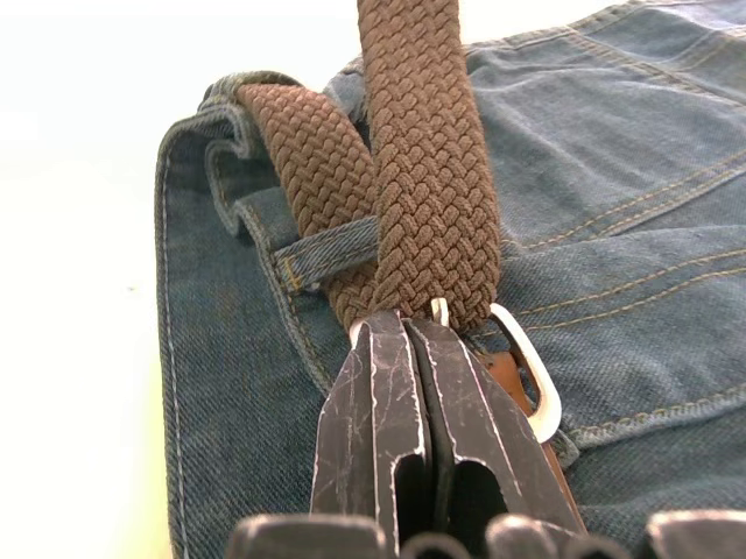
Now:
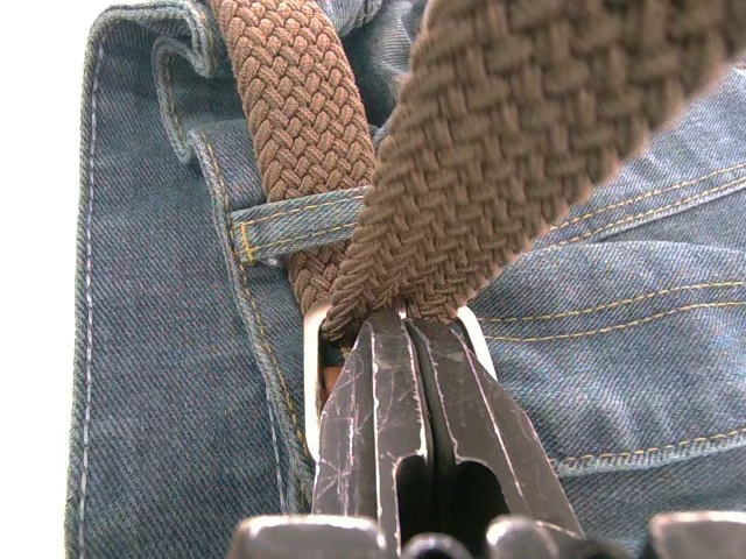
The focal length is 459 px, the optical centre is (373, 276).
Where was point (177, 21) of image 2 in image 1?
[223, 121]
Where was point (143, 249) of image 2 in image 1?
[211, 300]
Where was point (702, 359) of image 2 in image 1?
[726, 316]
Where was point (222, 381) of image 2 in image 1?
[287, 396]
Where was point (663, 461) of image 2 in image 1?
[716, 409]
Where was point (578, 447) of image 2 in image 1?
[630, 408]
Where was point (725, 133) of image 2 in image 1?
[699, 142]
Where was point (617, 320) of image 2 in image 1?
[636, 298]
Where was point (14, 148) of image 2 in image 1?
[99, 252]
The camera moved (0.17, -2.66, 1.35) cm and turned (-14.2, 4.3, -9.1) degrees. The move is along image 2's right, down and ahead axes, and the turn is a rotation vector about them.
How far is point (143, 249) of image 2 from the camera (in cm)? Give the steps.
Match in image 1: (211, 300)
Lens distortion: small
With the camera's turn undone = (211, 300) rotated by (14.2, -4.3, 9.1) degrees = (174, 154)
Shift in y = 154 - 249 = -95 px
Pixels from centre = 154 - 276 = -122 px
Depth = (focal length * move down - pixels from centre * move ahead) / shift = (459 * (-2.66) - (-122) * 1.35) / (-95) = (-1220.94 - (-164.7)) / (-95) = -1056.24 / (-95) = 11.1 cm
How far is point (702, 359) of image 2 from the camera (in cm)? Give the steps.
Match in image 1: (726, 316)
Lens distortion: small
With the camera's turn undone = (726, 316) rotated by (14.2, -4.3, 9.1) degrees = (671, 253)
Shift in y = 253 - 359 = -106 px
Pixels from centre = 253 - 276 = -23 px
Depth = (focal length * move down - pixels from centre * move ahead) / shift = (459 * (-2.66) - (-23) * 1.35) / (-106) = (-1220.94 - (-31.05)) / (-106) = -1189.89 / (-106) = 11.2 cm
